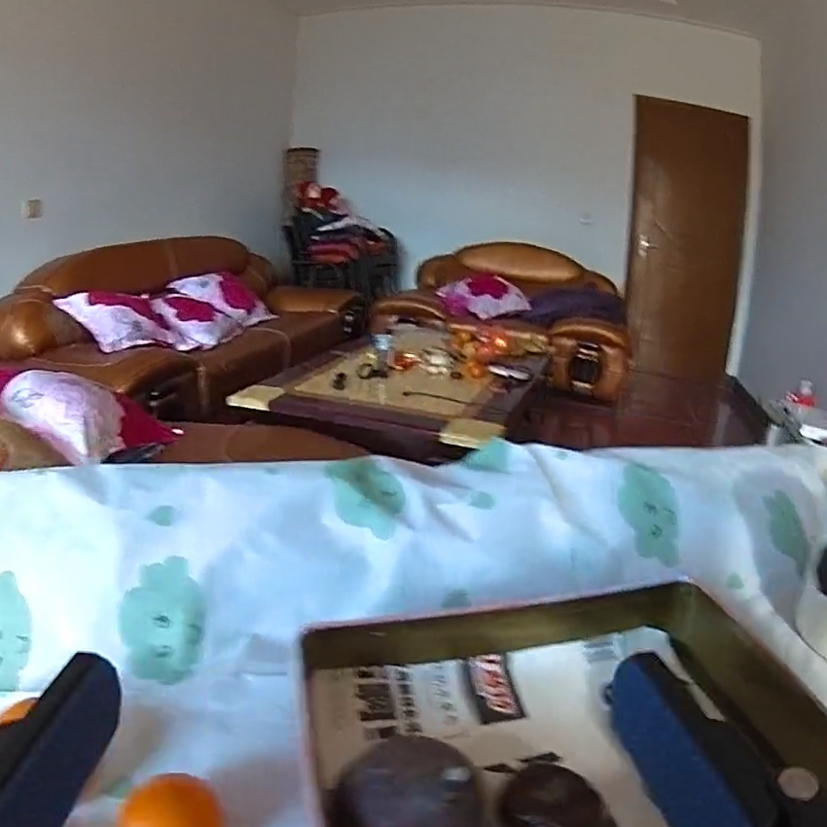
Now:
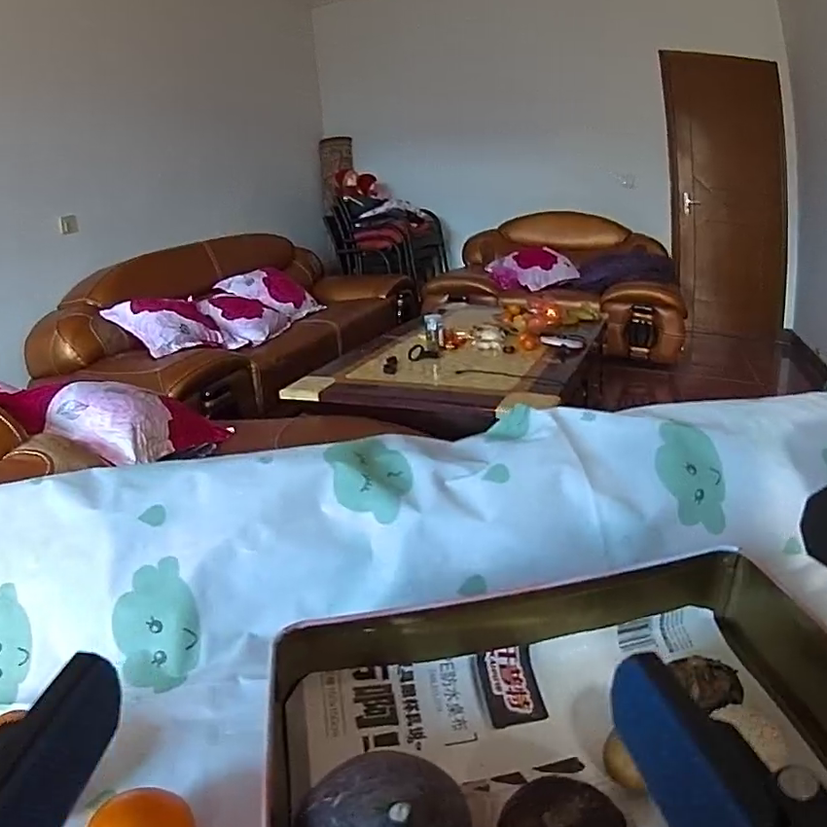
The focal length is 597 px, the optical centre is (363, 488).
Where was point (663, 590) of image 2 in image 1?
[625, 612]
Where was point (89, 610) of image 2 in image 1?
[94, 602]
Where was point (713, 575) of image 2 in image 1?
[670, 602]
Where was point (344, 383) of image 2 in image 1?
[293, 395]
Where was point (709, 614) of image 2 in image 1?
[664, 635]
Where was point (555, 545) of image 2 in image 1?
[529, 567]
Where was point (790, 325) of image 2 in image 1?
[733, 372]
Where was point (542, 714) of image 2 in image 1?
[521, 714]
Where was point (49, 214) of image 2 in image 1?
[14, 197]
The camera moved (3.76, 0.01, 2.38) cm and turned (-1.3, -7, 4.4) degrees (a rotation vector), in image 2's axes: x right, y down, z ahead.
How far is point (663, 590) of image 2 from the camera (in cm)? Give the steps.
Same point in image 1: (625, 612)
Lens distortion: too large to triangulate
Depth by eye: about 23.0 cm
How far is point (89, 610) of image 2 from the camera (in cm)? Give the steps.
Same point in image 1: (94, 602)
Lens distortion: too large to triangulate
Depth by eye: about 26.4 cm
